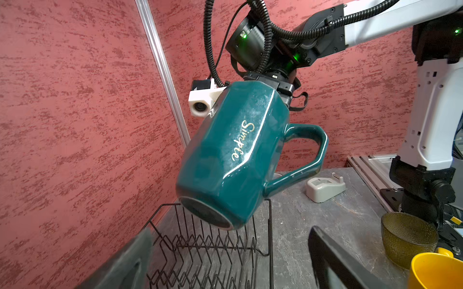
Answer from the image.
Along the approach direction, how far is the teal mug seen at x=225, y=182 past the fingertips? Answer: around 0.021 m
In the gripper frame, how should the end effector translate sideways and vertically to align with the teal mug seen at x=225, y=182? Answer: 0.001 m to the left, 0.021 m up
